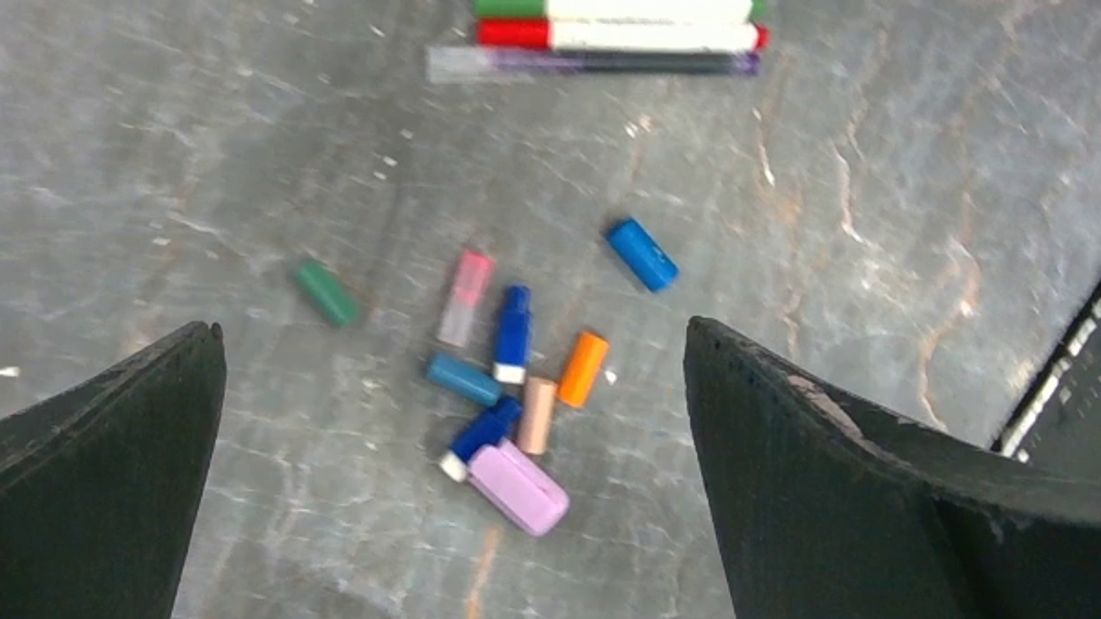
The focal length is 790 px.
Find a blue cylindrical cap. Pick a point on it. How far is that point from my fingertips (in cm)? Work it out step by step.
Where the fingertips would meet: at (451, 337), depth ≈ 14.9 cm
Blue cylindrical cap: at (645, 258), depth ≈ 32.6 cm
Forward = object depth − fingertip depth = 32.6 − 14.9 = 17.7 cm
Right of the fingertips ≈ 7.8 cm
Down from the fingertips ≈ -1.0 cm
Straight-line distance = √(forward² + right² + down²) = √(17.7² + 7.8² + (-1.0)²) = 19.4 cm
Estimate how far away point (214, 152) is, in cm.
33.3
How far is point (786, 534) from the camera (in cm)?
10.2
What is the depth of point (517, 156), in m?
0.338
